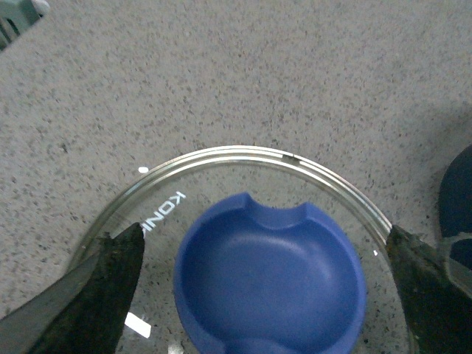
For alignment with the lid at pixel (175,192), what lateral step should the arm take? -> left 43 millimetres
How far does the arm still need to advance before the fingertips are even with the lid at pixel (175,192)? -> 57 millimetres
